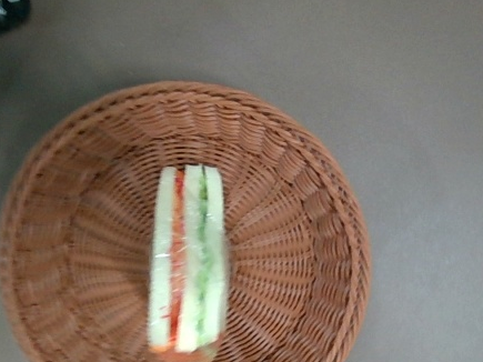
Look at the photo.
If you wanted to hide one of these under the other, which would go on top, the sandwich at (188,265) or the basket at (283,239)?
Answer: the basket
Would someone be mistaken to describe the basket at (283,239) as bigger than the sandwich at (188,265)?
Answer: no
